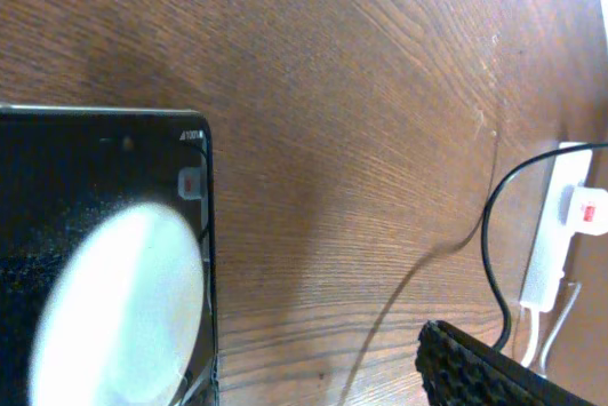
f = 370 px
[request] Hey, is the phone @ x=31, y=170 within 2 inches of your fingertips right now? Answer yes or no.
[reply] No
